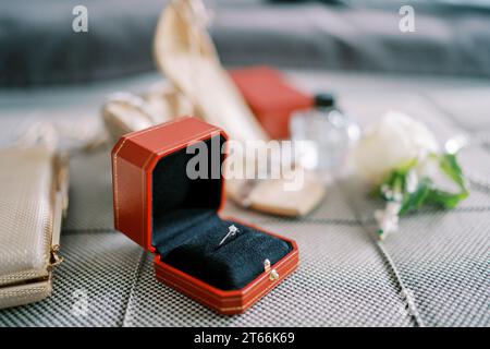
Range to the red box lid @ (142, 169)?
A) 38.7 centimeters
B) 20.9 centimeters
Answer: A
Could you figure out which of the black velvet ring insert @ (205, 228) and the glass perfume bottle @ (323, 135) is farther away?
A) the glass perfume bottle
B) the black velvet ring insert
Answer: A
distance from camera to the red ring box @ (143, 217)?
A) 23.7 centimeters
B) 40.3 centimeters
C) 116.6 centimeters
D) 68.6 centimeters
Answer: B
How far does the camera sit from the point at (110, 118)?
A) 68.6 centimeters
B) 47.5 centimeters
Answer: B
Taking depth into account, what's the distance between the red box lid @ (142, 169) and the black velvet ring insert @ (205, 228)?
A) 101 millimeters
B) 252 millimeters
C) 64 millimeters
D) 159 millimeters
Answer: C
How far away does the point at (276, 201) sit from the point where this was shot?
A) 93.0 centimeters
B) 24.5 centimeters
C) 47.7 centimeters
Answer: C
